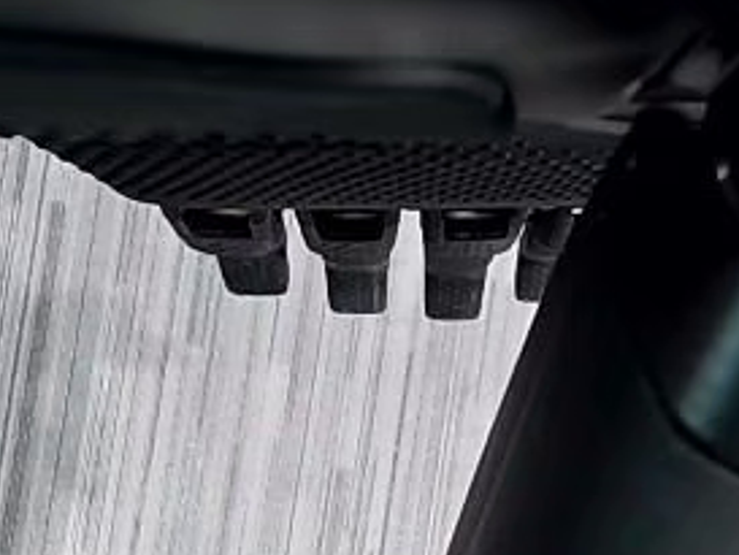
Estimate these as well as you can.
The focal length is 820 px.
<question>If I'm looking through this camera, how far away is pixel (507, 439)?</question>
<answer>I'd estimate 8.0 cm.</answer>
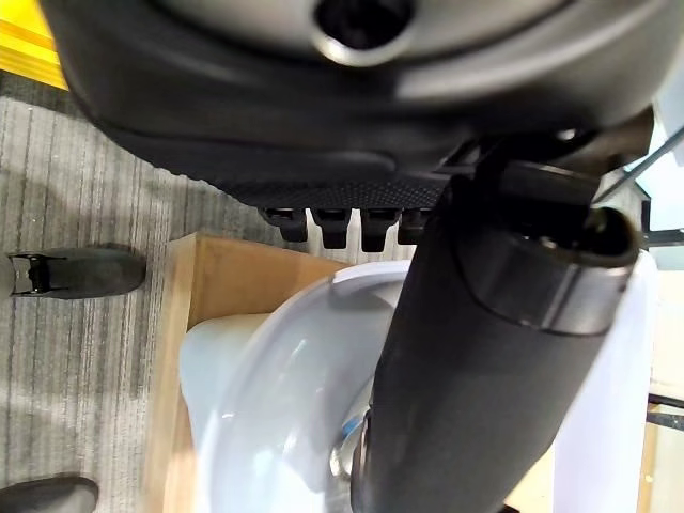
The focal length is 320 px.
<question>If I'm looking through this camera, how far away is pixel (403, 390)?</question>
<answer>I'd estimate 8.5 cm.</answer>
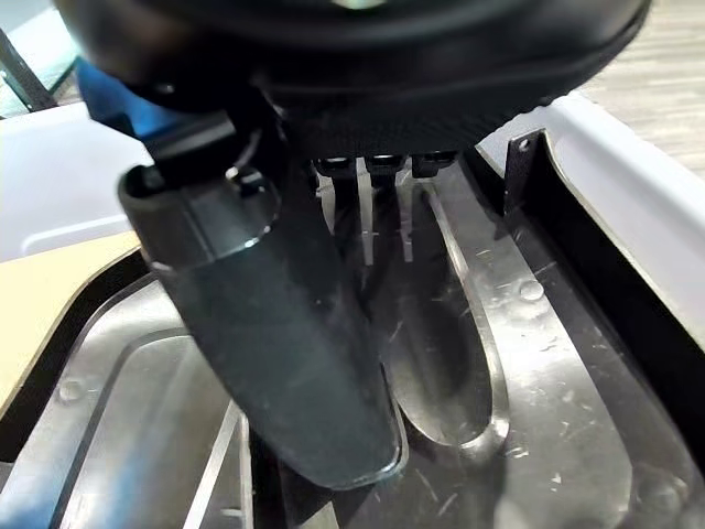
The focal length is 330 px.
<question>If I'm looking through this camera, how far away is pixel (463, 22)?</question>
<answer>I'd estimate 4.1 cm.</answer>
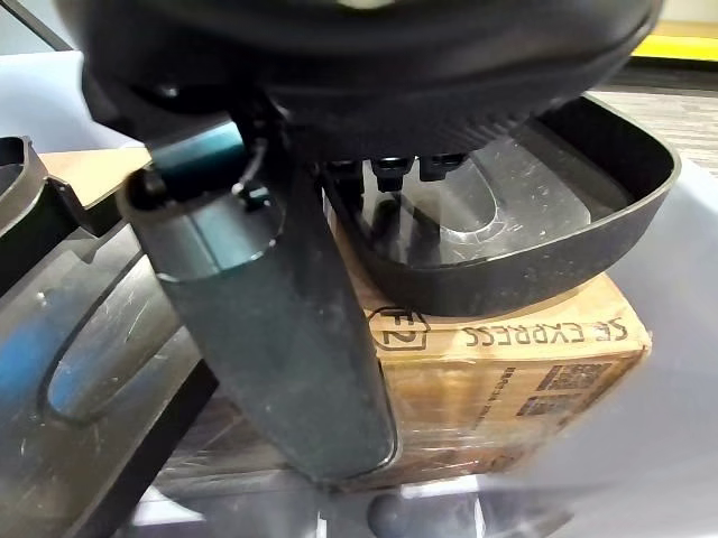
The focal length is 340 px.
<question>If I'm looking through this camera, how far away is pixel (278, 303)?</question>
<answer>I'd estimate 6.0 cm.</answer>
